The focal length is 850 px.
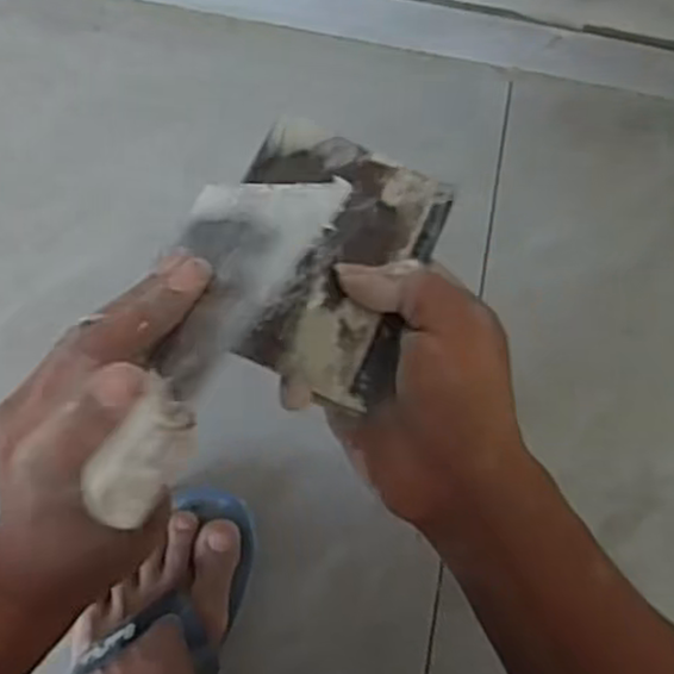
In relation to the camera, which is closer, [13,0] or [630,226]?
[13,0]

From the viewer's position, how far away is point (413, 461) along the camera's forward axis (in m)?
0.341

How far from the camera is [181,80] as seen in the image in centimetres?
56.5

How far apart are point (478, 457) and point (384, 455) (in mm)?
42

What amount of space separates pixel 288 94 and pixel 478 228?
164mm

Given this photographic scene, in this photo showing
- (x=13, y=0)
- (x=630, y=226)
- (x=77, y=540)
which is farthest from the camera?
(x=630, y=226)

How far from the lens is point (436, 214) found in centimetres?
37.9

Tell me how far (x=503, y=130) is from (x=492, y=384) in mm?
320

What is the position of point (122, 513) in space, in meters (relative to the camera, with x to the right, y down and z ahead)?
(-0.059, 0.048, 0.238)

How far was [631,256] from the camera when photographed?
2.031ft

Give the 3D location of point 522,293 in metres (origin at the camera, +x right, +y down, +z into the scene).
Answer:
(0.135, -0.033, 0.614)

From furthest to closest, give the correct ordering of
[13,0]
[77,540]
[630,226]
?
[630,226] → [13,0] → [77,540]

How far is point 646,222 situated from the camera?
618 mm

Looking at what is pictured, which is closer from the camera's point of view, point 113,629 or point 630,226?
point 113,629

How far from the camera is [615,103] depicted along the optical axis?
1.976 feet

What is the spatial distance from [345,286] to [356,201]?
47 millimetres

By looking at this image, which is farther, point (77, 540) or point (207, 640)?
point (207, 640)

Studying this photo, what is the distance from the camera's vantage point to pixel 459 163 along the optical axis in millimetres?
601

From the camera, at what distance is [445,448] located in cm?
32.9

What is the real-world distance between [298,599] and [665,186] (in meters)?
0.398

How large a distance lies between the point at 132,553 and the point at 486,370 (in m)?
0.155

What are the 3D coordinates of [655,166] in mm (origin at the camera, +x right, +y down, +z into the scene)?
(236, -127, 616)

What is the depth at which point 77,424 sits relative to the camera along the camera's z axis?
0.256m
